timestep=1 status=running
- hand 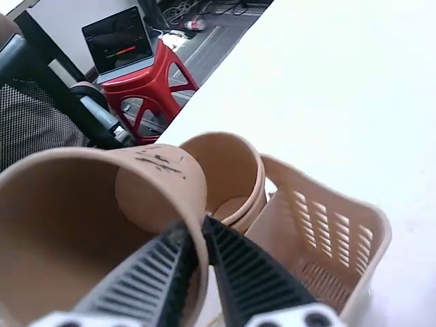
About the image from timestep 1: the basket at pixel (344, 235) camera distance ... 0.218m.
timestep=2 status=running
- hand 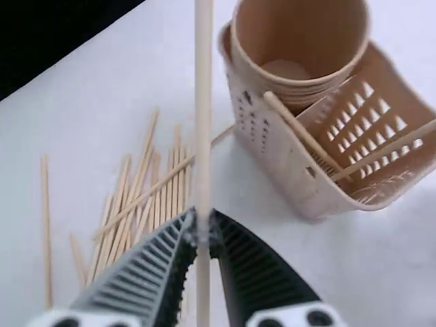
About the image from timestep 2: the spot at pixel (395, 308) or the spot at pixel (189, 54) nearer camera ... The spot at pixel (395, 308).
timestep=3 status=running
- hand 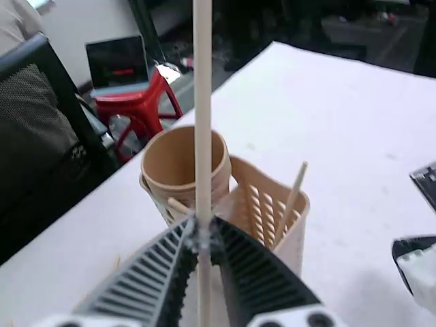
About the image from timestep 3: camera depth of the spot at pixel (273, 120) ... 0.520m.
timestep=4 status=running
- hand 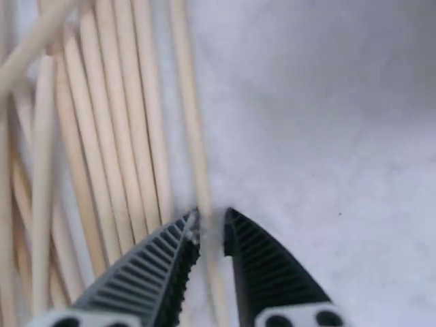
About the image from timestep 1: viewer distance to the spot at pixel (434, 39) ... 0.364m.
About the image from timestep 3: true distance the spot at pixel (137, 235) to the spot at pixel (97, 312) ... 0.369m.
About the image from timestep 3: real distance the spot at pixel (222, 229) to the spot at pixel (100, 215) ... 0.393m.
